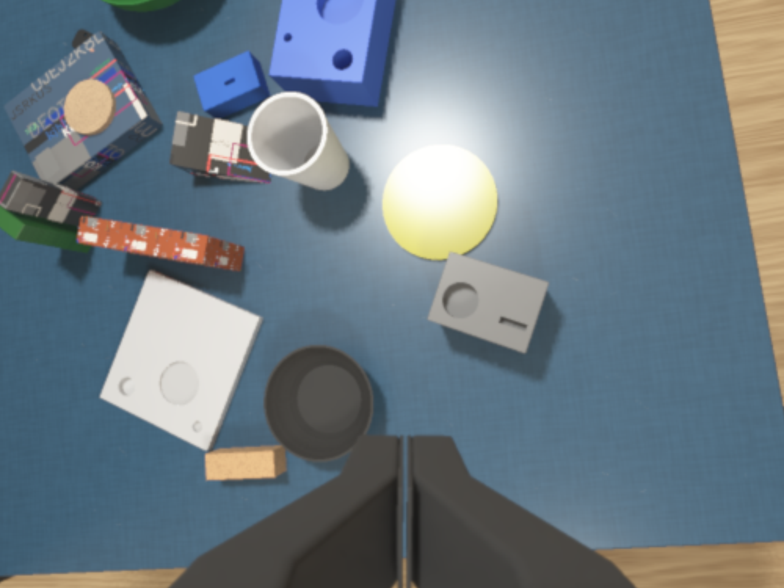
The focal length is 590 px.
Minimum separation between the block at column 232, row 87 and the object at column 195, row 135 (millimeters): 8
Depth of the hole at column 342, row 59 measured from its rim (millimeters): 27
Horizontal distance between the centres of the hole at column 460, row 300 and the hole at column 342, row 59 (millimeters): 230
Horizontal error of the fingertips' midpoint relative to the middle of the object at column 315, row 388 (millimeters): 151
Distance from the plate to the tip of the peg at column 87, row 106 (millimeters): 6
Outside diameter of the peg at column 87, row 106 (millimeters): 54
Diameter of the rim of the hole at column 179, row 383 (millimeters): 42
